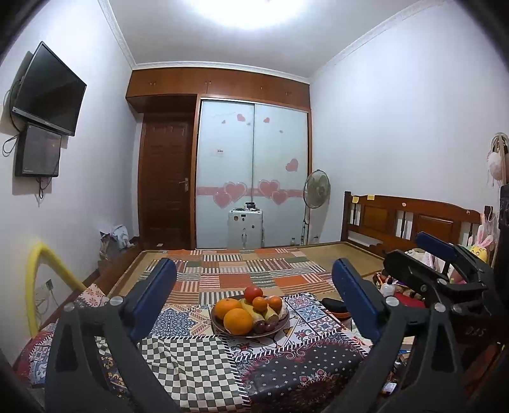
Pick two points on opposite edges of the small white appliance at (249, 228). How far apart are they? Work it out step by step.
Real size ≈ 36.5 cm
Edges: (228, 228), (262, 228)
Apparent size = 262 - 228 = 34 px
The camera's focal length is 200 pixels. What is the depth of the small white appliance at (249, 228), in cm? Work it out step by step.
Distance from the camera = focal length × real size / apparent size = 200 × 36.5 / 34 = 214.7 cm
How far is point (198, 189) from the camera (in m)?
2.30
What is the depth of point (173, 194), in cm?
273.9
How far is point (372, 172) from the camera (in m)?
1.51
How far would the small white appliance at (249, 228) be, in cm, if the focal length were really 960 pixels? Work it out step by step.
Distance from the camera = focal length × real size / apparent size = 960 × 36.5 / 34 = 1030.6 cm
